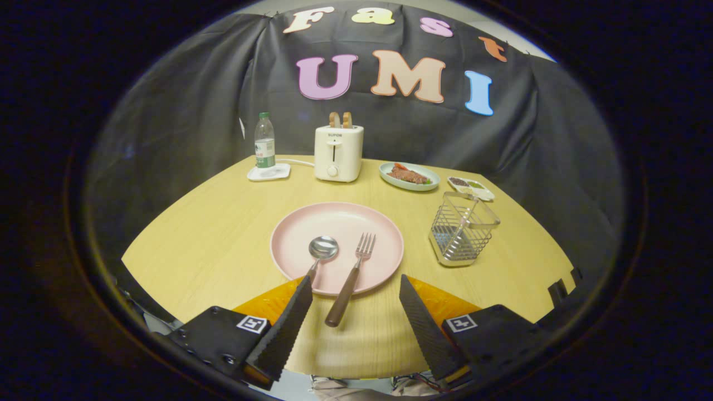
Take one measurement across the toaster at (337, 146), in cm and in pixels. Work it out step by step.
True size ~ 12.5 cm
Edge pixels: (314, 145), (362, 148)
Apparent size = sqrt((362 - 314)**2 + (148 - 145)**2) = 48 px
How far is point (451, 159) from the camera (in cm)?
81.5
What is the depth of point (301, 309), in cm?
10.5
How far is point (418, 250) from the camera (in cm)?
29.2
